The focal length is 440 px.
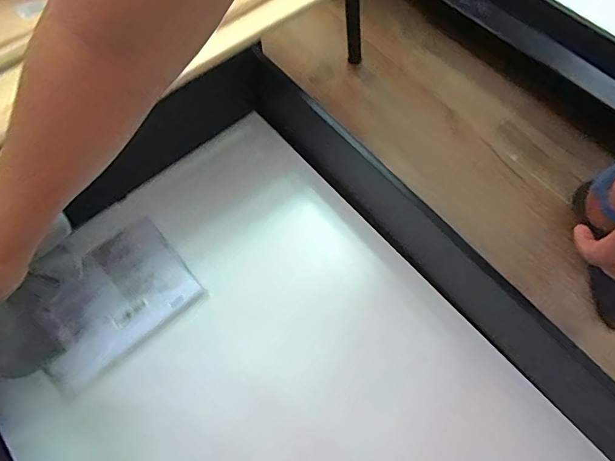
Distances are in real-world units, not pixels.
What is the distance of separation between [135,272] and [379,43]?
24.50 inches

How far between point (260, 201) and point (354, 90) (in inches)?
12.71

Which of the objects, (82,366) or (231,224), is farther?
(231,224)

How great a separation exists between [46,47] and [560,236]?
720mm

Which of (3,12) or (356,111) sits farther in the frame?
(356,111)

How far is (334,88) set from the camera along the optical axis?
88.3 cm

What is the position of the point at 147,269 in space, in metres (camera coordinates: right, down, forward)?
(-0.236, 0.057, 0.642)

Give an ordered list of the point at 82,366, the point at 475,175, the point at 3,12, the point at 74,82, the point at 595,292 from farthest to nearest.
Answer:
the point at 475,175, the point at 595,292, the point at 82,366, the point at 3,12, the point at 74,82

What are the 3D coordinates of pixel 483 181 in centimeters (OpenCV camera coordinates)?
(31.4, -8.7, 79.1)

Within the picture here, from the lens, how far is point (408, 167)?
850mm

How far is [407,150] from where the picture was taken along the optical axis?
0.857 metres

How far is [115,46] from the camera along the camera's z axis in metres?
0.274

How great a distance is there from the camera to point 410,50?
2.826ft

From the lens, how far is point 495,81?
0.825 meters

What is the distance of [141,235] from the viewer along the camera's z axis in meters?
0.673

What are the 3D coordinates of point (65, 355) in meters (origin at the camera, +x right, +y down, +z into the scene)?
(-0.326, 0.169, 0.587)

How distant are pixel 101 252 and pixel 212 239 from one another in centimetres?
16.5

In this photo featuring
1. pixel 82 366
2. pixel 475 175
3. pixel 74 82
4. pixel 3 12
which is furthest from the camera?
pixel 475 175

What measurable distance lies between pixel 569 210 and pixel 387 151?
32.8cm

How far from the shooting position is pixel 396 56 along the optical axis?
0.864 metres

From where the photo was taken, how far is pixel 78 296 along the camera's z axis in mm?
615

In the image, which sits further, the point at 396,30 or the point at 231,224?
the point at 396,30

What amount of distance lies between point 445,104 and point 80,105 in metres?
0.709
